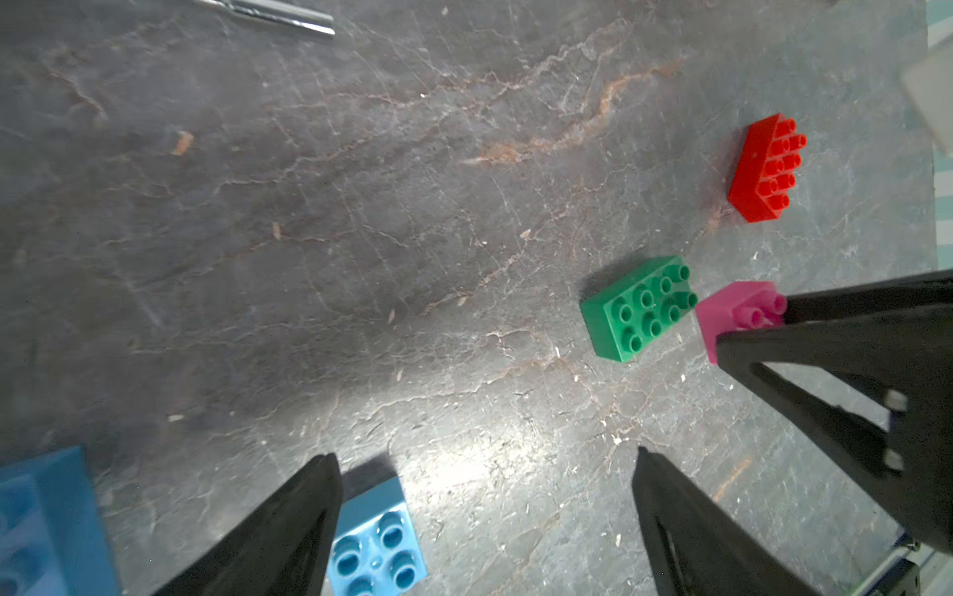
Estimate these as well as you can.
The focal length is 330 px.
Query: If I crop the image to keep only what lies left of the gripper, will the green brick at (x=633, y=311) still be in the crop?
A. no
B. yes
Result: A
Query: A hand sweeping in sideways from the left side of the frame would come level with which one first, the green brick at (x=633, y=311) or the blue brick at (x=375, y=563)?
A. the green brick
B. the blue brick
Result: B
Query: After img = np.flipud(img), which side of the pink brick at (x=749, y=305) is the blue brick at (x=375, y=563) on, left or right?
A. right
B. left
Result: B
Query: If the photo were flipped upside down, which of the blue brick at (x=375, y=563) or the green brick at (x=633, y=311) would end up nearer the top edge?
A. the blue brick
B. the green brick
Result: A
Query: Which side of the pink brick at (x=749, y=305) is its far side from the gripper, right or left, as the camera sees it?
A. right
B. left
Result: A
